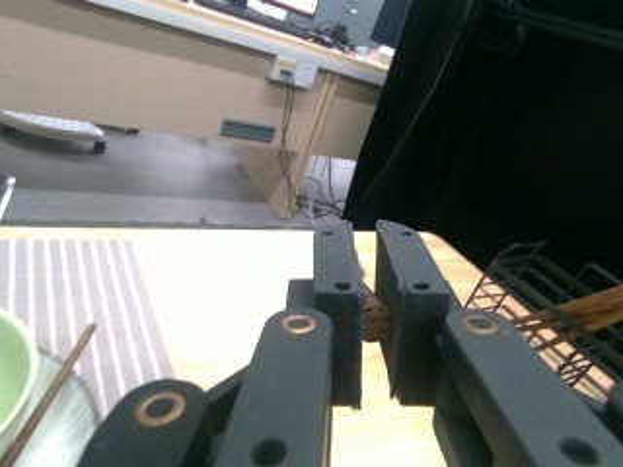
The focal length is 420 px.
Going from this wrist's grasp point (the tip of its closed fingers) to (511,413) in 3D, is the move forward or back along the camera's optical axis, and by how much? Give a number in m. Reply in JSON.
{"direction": "back", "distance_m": 0.061}

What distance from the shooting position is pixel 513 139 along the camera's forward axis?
1376 mm

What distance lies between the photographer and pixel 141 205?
1631 mm

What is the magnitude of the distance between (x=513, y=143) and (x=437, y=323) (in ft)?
4.860

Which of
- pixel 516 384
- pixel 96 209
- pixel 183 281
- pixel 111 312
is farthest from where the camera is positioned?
pixel 96 209

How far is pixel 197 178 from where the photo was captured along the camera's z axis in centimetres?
198.1

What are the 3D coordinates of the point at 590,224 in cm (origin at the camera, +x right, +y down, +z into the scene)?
(78.1, -2.4, 115.7)

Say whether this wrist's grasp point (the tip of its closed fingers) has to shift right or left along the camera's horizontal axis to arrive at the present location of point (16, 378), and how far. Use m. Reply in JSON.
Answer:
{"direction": "left", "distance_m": 0.164}

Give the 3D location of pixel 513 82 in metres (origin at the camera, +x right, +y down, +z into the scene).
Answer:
(0.669, -0.501, 1.382)

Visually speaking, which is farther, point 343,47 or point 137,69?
point 343,47

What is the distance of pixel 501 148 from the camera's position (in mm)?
1412

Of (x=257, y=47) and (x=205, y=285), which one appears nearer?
(x=205, y=285)

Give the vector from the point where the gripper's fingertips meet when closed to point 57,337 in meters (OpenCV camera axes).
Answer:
(-0.199, 0.069, 0.199)

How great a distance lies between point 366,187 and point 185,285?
1.281m

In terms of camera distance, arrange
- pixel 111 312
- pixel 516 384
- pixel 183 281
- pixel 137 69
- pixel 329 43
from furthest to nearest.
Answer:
pixel 329 43 > pixel 137 69 > pixel 183 281 > pixel 111 312 > pixel 516 384

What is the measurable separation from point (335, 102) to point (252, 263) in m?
1.346

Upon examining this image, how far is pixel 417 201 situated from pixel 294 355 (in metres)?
1.689

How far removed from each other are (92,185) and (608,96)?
173.8 centimetres

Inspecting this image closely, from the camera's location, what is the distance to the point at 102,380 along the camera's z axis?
0.963 feet

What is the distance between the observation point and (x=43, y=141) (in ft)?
5.837

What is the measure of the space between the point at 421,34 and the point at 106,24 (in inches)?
38.31

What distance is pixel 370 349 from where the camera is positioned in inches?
16.27

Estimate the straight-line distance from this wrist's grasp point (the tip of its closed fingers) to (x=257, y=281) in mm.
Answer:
346

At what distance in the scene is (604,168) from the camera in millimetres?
1134

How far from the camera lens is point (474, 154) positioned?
1.502 meters

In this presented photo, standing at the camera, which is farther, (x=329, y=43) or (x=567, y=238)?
(x=329, y=43)

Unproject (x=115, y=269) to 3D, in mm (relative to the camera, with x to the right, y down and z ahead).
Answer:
(-181, 33, 394)
